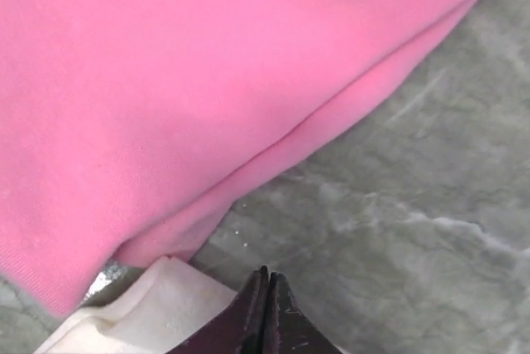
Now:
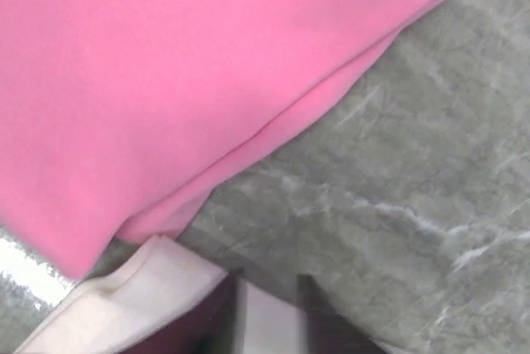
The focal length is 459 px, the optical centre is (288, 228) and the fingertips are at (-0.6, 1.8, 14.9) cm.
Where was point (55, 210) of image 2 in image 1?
[33, 232]
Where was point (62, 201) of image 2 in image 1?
[41, 219]
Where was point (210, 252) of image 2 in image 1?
[229, 276]
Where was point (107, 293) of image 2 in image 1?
[107, 326]
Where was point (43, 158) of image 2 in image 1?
[19, 165]
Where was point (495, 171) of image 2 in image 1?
out of view
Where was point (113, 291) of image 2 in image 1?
[113, 324]
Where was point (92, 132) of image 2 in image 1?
[81, 131]
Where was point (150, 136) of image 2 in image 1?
[153, 136]
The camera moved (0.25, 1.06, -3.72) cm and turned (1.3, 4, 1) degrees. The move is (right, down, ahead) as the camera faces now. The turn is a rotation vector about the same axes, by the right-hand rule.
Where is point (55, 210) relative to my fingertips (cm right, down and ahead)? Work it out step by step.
Match in image 1: (33, 232)
Lens distortion: small
Corrected for the turn = (33, 232) rotated by (-1.3, -4, -1) degrees = (-11, 248)
Parallax in x = -11 - 55 = -66 px
Pixels from centre = -11 - 288 = -299 px
Depth = (focal length × move right - pixels from centre × move ahead) / parallax = (459 × 0.25 - (-299) × (-3.72)) / (-66) = (114.75 - 1112.28) / (-66) = -997.53 / (-66) = 15.1 cm
Right of the camera = (x - centre x) × depth / focal length = (55 - 288) × 15.1 / 459 = -7.7 cm
Down from the camera = (y - centre y) × depth / focal length = (210 - 228) × 15.1 / 459 = -0.6 cm
From the fingertips = (right, down, depth) - fingertips = (-7.7, -0.6, 15.1) - (-0.6, 1.8, 14.9) = (-7.1, -2.4, 0.2) cm
Between the fingers? no
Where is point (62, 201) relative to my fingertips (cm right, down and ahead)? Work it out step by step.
Match in image 1: (41, 219)
Lens distortion: small
Corrected for the turn = (41, 219) rotated by (-1.3, -4, -1) degrees = (-2, 234)
Parallax in x = -2 - 62 = -64 px
Pixels from centre = -2 - 288 = -290 px
Depth = (focal length × move right - pixels from centre × move ahead) / parallax = (459 × 0.25 - (-290) × (-3.72)) / (-64) = (114.75 - 1078.8) / (-64) = -964.05 / (-64) = 15.1 cm
Right of the camera = (x - centre x) × depth / focal length = (62 - 288) × 15.1 / 459 = -7.4 cm
Down from the camera = (y - centre y) × depth / focal length = (201 - 228) × 15.1 / 459 = -0.9 cm
From the fingertips = (right, down, depth) - fingertips = (-7.4, -0.9, 15.1) - (-0.6, 1.8, 14.9) = (-6.8, -2.7, 0.2) cm
Between the fingers? no
